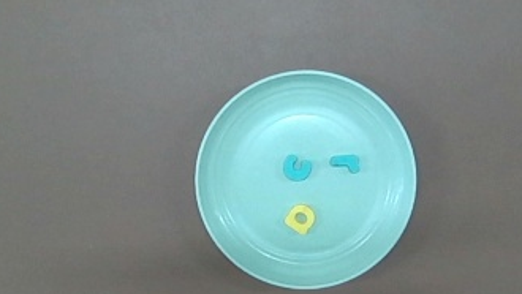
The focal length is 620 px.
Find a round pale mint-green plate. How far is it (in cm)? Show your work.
Position in the image: (310, 141)
Edges: (196, 180), (415, 180)
Size in the image = 415 - 196 = 219 px
True size ≈ 19.6 cm
Distance = focal length * true size / size in the image = 620 * 19.6 / 219 = 55.5 cm
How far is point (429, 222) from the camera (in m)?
0.58
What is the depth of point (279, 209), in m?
0.57
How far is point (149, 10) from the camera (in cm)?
55.1
